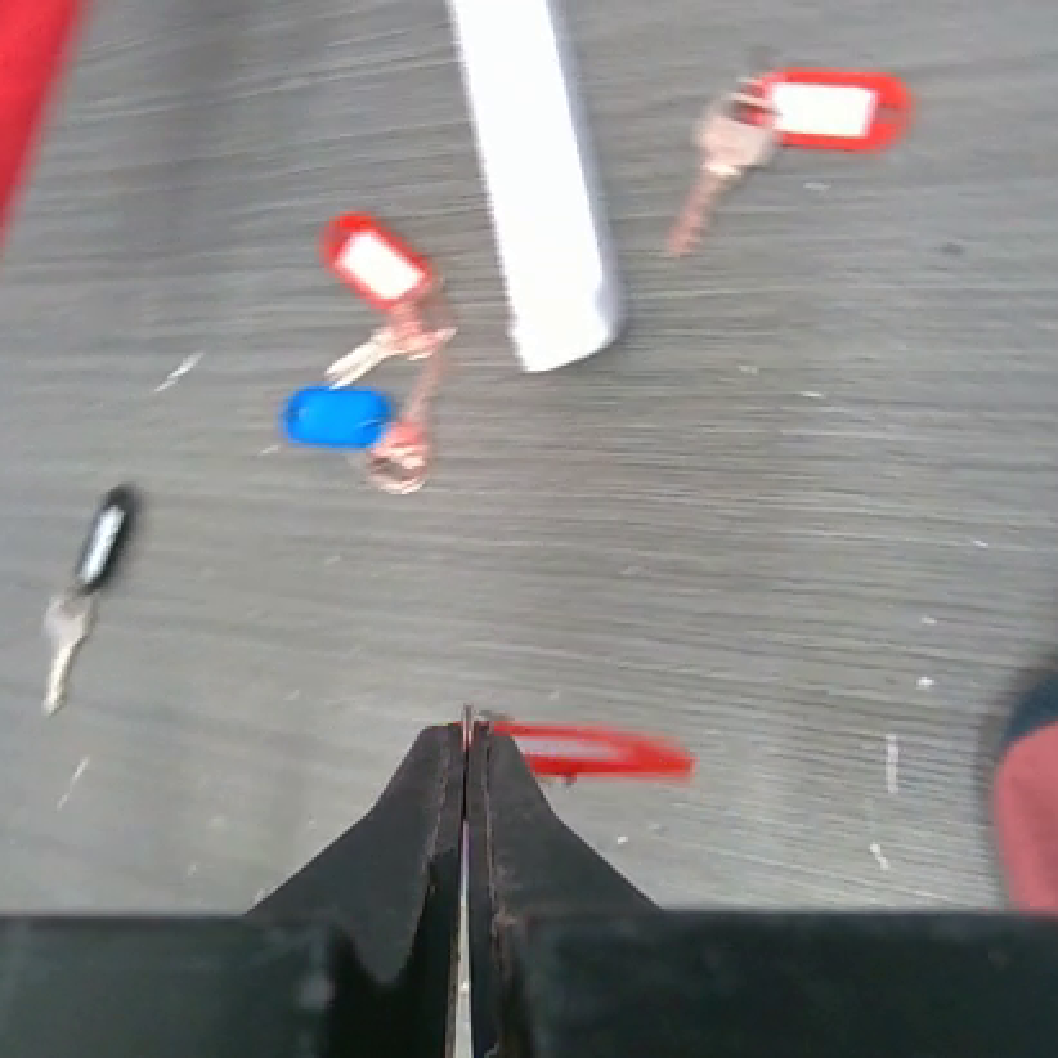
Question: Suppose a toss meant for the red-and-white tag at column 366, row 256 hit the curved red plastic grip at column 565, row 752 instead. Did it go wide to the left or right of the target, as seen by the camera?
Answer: right

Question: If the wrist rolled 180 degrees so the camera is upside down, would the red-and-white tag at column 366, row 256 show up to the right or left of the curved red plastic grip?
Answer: right

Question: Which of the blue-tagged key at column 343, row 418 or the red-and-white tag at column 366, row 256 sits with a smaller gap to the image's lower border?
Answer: the blue-tagged key

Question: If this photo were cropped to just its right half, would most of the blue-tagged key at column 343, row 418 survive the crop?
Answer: no

